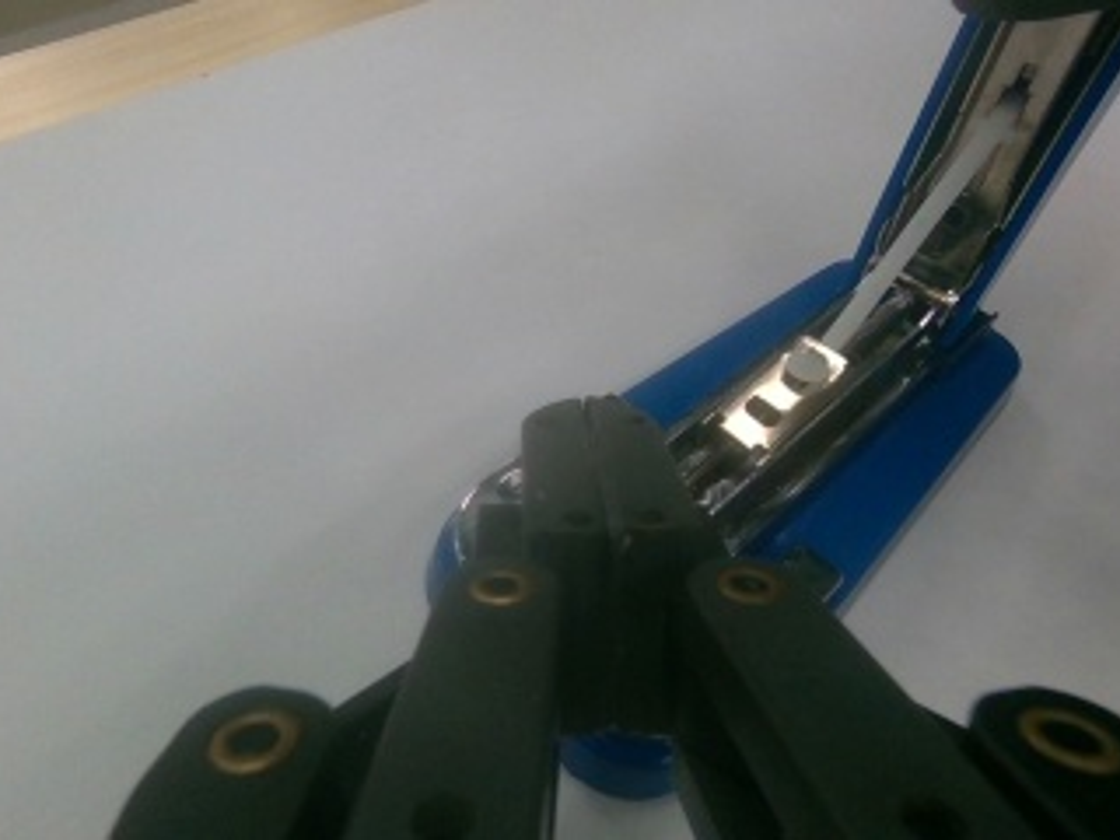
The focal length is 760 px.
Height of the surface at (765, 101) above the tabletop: 0 in
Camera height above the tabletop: 5 in
